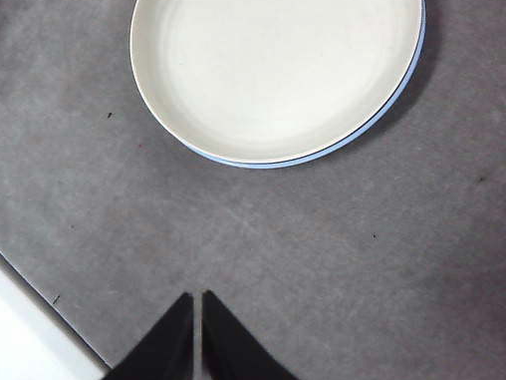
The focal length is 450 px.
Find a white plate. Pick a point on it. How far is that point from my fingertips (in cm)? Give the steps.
Where the fingertips would meet: at (198, 307), depth ≈ 12.3 cm
White plate: at (265, 61), depth ≈ 33.9 cm
Ahead = object depth − fingertip depth = 33.9 − 12.3 = 21.6 cm
Right of the fingertips ≈ 5.2 cm
Down from the fingertips ≈ -13.4 cm
Total distance = √(ahead² + right² + down²) = √(21.6² + 5.2² + (-13.4)²) = 25.9 cm
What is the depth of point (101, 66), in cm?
40.3
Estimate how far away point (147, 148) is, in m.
0.369
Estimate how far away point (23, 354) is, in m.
0.360
